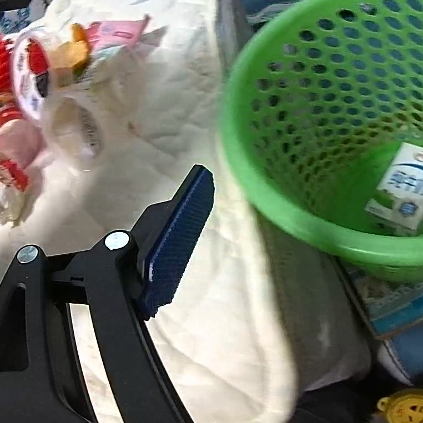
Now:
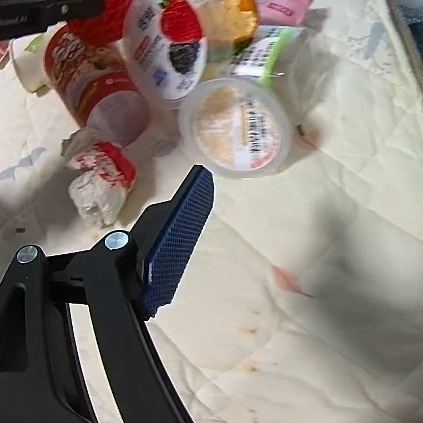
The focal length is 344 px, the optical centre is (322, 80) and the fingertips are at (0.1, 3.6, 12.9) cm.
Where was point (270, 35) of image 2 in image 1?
[100, 56]
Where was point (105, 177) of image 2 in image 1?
[2, 181]
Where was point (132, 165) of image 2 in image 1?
[25, 173]
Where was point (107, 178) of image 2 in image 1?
[3, 181]
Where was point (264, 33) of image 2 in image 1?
[97, 55]
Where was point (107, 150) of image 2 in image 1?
[6, 164]
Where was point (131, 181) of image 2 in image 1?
[25, 186]
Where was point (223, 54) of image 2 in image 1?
[67, 78]
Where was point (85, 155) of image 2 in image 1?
out of view
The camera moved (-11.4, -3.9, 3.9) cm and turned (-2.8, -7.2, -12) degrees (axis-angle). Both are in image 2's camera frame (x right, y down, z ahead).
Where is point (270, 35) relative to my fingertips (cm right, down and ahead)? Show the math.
Same point in image 1: (100, 56)
Lens distortion: too large to triangulate
Depth ≈ 23.5 cm
Right of the camera = (x − centre x) × depth / focal length = (270 − 322) × 23.5 / 344 = -3.6 cm
Down from the camera = (y − centre y) × depth / focal length = (35 − 80) × 23.5 / 344 = -3.1 cm
Offset = (right, down, depth) − fingertips = (-3.6, -3.1, 23.5) − (0.1, 3.6, 12.9) = (-3.7, -6.7, 10.6) cm
Between the fingers? no
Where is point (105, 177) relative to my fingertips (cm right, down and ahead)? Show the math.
Same point in image 1: (2, 181)
Lens distortion: noticeable, but triangulation still works here
Without the rotation = (2, 181) rotated by (2.8, 7.2, 12) degrees = (66, 97)
Disparity in y = 97 − 177 = -80 px
Pixels from centre = 97 − 80 = 17 px
Depth = (focal length × move down − pixels from centre × move ahead) / disparity = (344 × (-3.9) − 17 × 3.9) / (-80) = (-1341.6 − 66.3) / (-80) = -1407.9 / (-80) = 17.6 cm
Right of the camera ≈ -13.4 cm
Down from the camera ≈ 6.1 cm
Offset = (right, down, depth) − fingertips = (-13.4, 6.1, 17.6) − (0.1, 3.6, 12.9) = (-13.5, 2.5, 4.7) cm
Between the fingers? no
